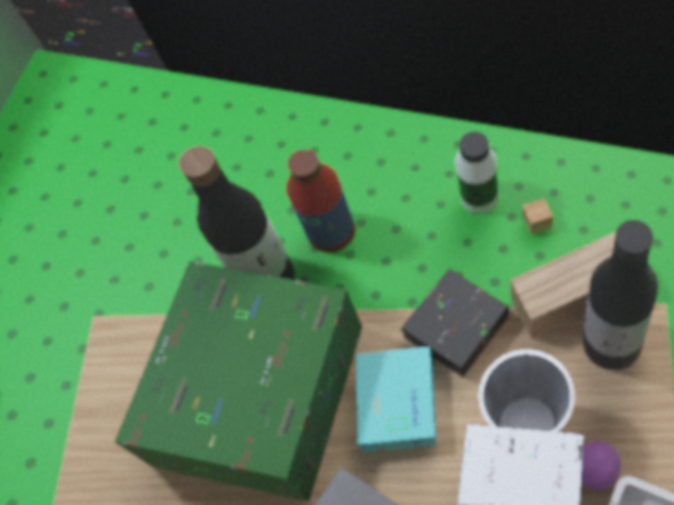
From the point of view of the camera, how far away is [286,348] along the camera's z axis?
2.835ft

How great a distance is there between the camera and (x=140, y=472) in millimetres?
937

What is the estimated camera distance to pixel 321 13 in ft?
4.209

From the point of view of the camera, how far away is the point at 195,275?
0.916 m

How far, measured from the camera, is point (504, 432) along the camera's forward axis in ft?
2.290

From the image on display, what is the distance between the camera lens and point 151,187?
1.085 m

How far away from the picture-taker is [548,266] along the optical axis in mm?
894

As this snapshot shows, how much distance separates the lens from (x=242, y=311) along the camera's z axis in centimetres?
88.9
